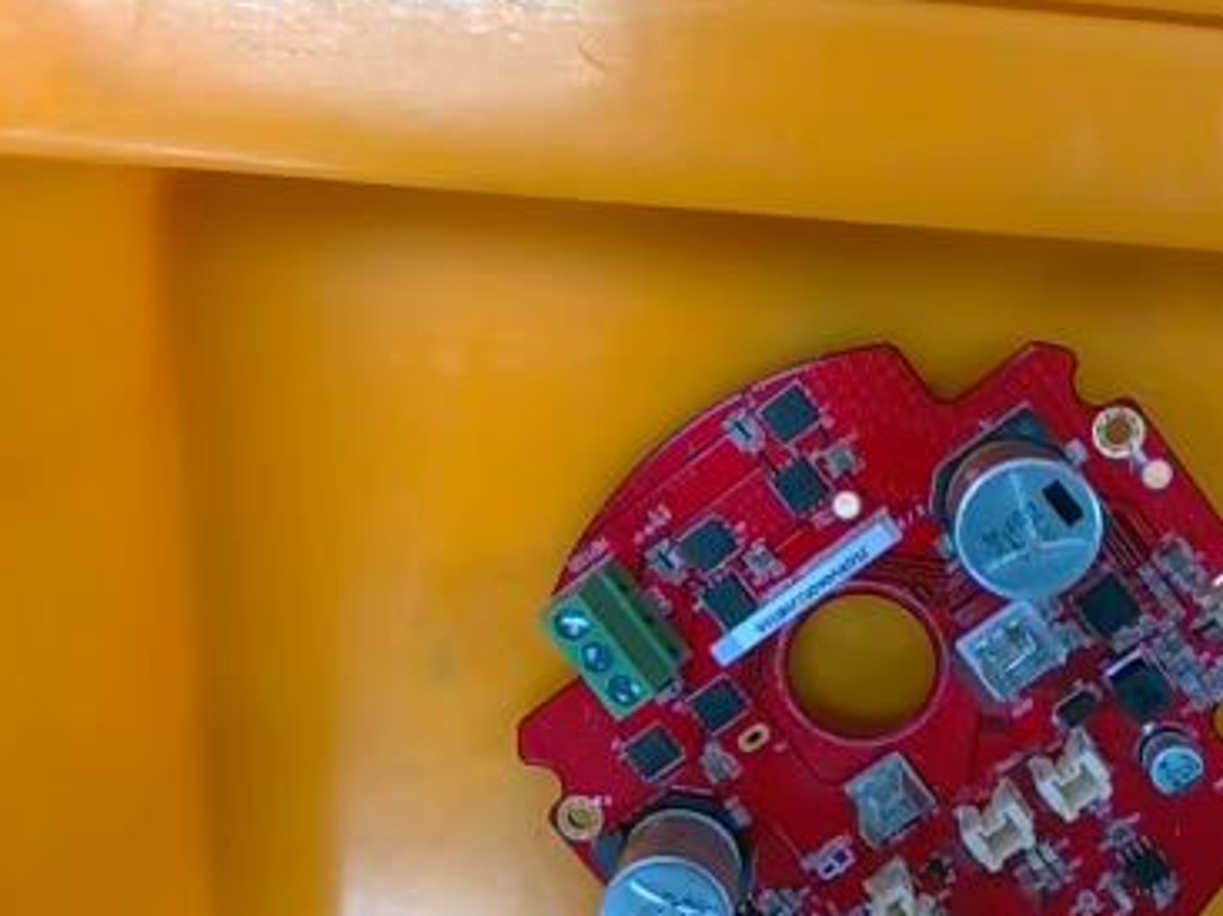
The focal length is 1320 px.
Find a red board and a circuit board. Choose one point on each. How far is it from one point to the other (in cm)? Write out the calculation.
Red board: at (1141, 867), depth ≈ 17.4 cm
Circuit board: at (1067, 777), depth ≈ 16.8 cm
Gap across the image ≈ 1.8 cm
Depth gap = 17.4 − 16.8 = 0.6 cm
Straight-line distance = √(gap across the image² + depth gap²) = √(1.8² + 0.6²) = 1.9 cm
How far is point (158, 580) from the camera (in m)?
0.16
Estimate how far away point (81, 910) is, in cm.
15.0
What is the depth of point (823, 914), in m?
0.18
